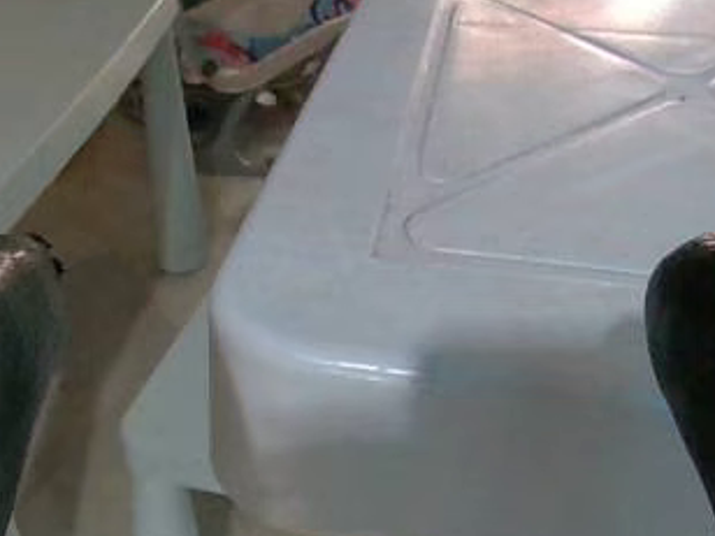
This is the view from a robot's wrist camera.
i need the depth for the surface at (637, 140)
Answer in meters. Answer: 0.210 meters
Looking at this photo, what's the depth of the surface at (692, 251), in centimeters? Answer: 9.9 centimeters
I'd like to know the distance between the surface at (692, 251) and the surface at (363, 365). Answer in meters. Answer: 0.057 meters
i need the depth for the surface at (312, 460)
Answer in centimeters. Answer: 14.8 centimeters
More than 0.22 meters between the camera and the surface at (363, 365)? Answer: Nope
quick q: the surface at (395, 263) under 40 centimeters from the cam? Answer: Yep
